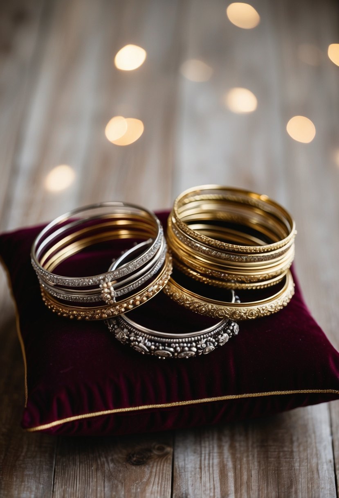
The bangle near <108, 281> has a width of 2.8 in.
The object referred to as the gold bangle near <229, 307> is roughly 2.5 in long.
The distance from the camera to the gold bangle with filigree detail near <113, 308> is 14.2 in.
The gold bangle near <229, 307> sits 14.4 in from the camera.
